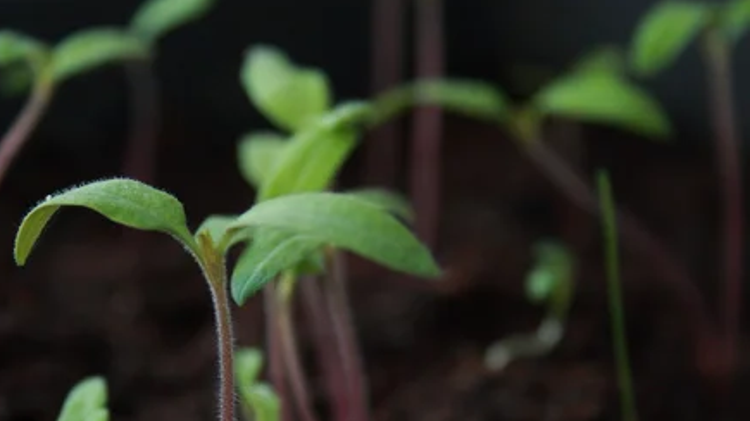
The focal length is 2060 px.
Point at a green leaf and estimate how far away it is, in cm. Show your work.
Position in the image: (111, 207)
Endpoints: (21, 221), (181, 206)
Apparent span = sqrt((181 - 21)**2 + (221 - 206)**2) = 161 px
Actual span ~ 1.4 cm
Depth = focal length * actual span / apparent span = 2060 * 1.4 / 161 = 17.9 cm
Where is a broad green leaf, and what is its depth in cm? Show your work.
Position in the image: (343, 228)
Endpoints: (254, 206), (433, 259)
Apparent span = sqrt((433 - 254)**2 + (259 - 206)**2) = 187 px
Actual span ~ 1.7 cm
Depth = focal length * actual span / apparent span = 2060 * 1.7 / 187 = 18.7 cm
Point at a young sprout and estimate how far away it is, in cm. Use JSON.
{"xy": [626, 371], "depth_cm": 23.3}
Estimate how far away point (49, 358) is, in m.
0.297
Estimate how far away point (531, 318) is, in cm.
32.4
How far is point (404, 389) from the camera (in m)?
0.298
